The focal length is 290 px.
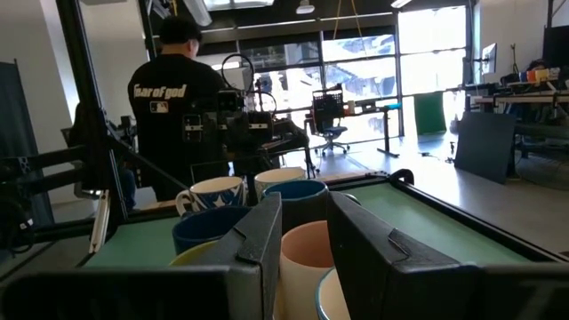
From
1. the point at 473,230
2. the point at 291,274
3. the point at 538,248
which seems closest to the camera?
the point at 291,274

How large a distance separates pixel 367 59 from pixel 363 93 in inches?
22.31

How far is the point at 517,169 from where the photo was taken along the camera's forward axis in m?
3.557

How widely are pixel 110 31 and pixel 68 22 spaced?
359.9 centimetres

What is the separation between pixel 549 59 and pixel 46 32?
5.895 m

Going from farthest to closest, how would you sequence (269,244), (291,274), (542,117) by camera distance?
1. (542,117)
2. (291,274)
3. (269,244)

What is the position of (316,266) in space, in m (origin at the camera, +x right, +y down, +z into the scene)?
(0.034, 0.117, 0.318)

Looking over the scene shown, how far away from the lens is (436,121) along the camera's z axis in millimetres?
4160

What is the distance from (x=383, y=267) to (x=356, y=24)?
17.270 ft

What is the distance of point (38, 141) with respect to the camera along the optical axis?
117.61 inches

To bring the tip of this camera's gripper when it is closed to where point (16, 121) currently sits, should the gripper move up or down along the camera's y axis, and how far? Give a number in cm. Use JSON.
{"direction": "up", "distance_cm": 39.5}

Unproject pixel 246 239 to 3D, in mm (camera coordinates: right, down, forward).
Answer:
(-9, 19, 70)

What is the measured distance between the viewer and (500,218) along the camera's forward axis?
243.6cm

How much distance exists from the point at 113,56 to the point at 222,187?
3.978 meters

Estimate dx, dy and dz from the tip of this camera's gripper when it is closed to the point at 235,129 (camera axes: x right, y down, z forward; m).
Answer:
(-0.111, -0.079, 0.472)

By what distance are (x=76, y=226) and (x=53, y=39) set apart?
3081 mm

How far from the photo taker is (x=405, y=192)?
2.543ft

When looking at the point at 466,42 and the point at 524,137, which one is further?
the point at 466,42

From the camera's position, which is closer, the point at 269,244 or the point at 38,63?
the point at 269,244

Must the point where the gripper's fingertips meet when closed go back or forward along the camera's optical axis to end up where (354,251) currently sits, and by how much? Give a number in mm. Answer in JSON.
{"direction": "back", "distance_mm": 29}

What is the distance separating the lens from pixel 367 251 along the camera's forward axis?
72 millimetres

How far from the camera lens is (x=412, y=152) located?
4.552 m

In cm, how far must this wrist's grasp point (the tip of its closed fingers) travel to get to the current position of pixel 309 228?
20.7

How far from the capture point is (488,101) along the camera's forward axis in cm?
377.9

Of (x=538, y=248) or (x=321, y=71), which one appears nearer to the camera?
(x=538, y=248)

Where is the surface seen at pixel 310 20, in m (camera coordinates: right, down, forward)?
(0.411, -2.225, 4.614)

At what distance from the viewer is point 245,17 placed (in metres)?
4.502
